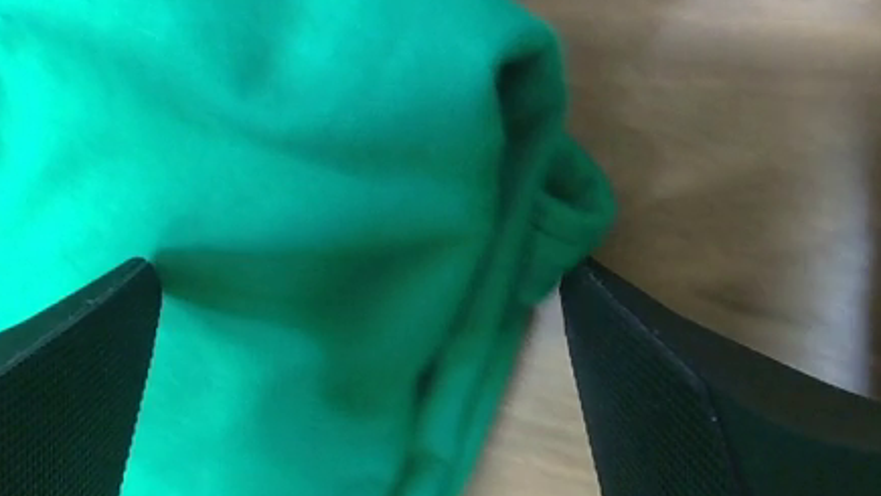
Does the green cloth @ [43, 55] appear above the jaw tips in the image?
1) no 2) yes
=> 2) yes
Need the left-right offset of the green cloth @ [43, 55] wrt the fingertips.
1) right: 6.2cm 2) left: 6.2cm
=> 2) left: 6.2cm
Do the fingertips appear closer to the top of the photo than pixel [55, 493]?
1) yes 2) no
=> 1) yes
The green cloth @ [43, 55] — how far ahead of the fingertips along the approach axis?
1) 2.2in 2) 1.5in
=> 2) 1.5in
